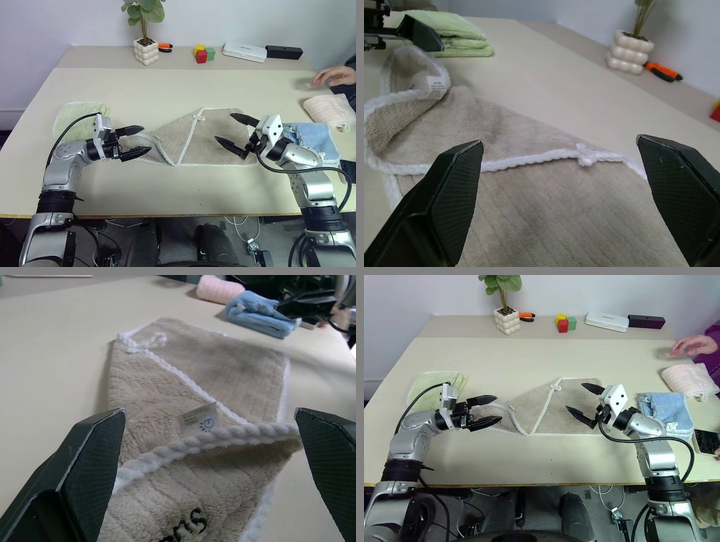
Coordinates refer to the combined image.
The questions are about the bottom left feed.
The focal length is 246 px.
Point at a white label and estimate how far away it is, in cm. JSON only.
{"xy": [198, 421], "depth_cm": 15.6}
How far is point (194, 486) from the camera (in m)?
0.13
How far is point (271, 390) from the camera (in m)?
0.28
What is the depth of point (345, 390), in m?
0.32
